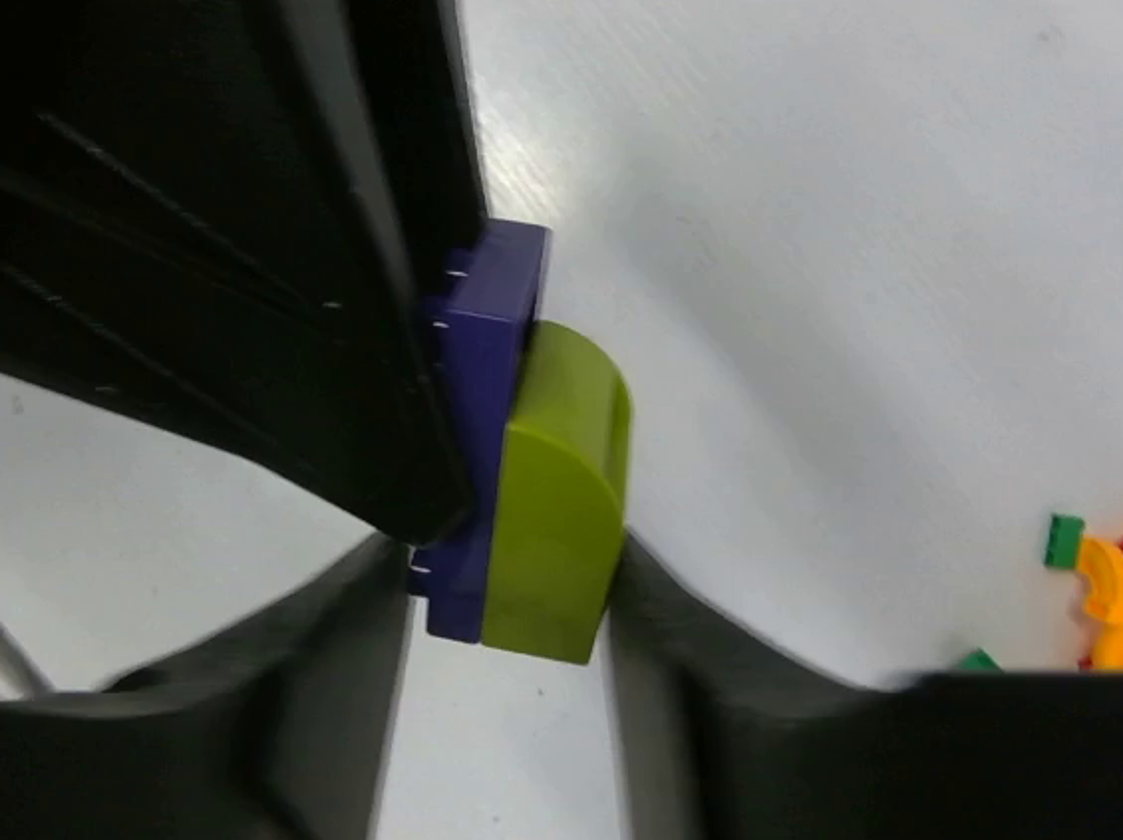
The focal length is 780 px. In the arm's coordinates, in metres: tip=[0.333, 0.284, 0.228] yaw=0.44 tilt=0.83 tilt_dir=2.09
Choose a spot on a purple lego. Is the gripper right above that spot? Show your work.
Purple lego: pixel (483, 318)
Spot straight below the gripper: (504, 539)
Gap right in the image: about 0.004 m
Gap up in the image: about 0.037 m
Image right, in the arm's axes = (cos(yaw), sin(yaw)) = (cos(0.44), sin(0.44)) = (0.905, 0.426)
Image up, in the arm's axes = (-sin(yaw), cos(yaw)) = (-0.426, 0.905)
Move = gap right * image right + gap up * image up = 0.004 * (0.905, 0.426) + 0.037 * (-0.426, 0.905) = (-0.012, 0.035) m
New position = tip + move = (0.333, 0.284) + (-0.012, 0.035) = (0.321, 0.319) m
Distance to move = sqrt((-0.012)^2 + 0.035^2) = 0.037 m
Lined up (within 0.02 m)? 0.037 >= 0.02, so no
